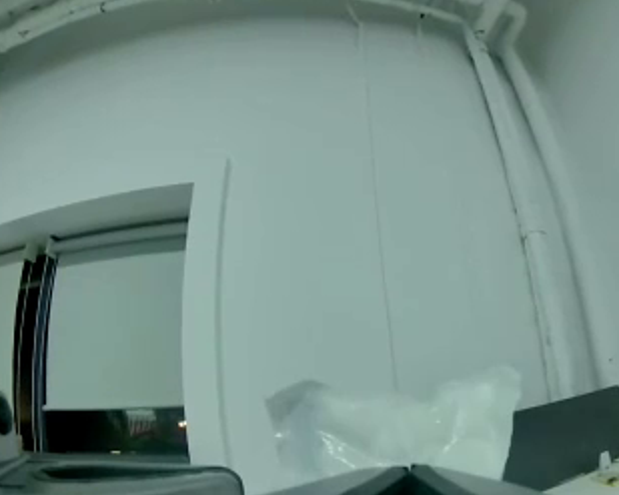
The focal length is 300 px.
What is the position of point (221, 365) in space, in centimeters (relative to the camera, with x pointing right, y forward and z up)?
(-24.8, 80.0, -30.2)

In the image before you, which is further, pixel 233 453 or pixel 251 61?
pixel 251 61

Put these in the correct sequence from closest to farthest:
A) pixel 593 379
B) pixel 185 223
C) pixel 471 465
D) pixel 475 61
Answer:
pixel 471 465, pixel 593 379, pixel 185 223, pixel 475 61

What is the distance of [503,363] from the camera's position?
0.730 metres

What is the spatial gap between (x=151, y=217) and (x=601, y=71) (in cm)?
180.1

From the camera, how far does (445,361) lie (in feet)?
2.473

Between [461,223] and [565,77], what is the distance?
3.102ft

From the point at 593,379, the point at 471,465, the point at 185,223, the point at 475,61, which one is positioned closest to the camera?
the point at 471,465

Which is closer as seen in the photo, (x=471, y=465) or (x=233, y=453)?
(x=471, y=465)

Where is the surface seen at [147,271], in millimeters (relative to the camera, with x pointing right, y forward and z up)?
(-590, 1125, -66)

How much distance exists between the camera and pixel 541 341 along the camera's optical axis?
73.1 cm

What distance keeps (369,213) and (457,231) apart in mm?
297

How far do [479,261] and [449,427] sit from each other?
91.8 cm

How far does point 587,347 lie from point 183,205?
149.8 cm

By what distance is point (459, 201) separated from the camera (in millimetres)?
974

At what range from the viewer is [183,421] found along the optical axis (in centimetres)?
88.5

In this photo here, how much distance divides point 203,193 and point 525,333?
1121 millimetres

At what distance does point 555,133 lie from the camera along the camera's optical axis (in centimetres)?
103.3

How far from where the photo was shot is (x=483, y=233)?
0.918 meters

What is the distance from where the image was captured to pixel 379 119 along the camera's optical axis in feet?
3.729

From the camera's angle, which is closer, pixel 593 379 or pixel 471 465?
pixel 471 465

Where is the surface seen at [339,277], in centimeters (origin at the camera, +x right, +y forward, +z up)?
(8.4, 88.1, -8.5)

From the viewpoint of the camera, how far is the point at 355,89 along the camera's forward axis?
1212mm
